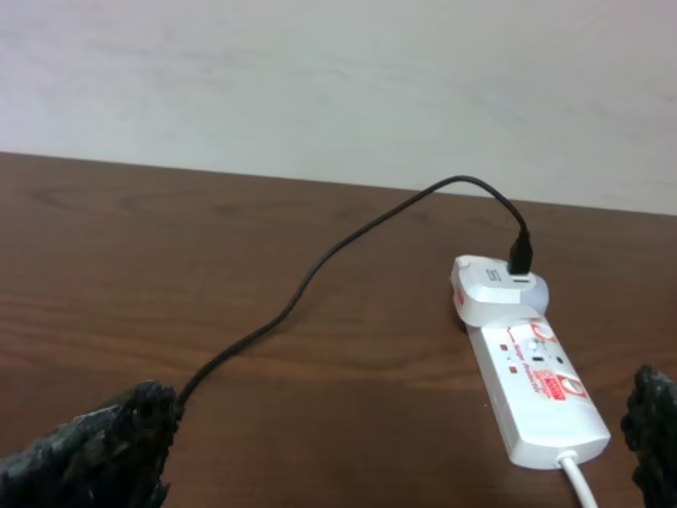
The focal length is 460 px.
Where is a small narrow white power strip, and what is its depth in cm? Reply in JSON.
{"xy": [553, 428], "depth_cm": 27.2}
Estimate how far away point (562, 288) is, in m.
0.454
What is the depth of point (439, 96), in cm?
57.4
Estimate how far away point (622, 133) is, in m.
0.616
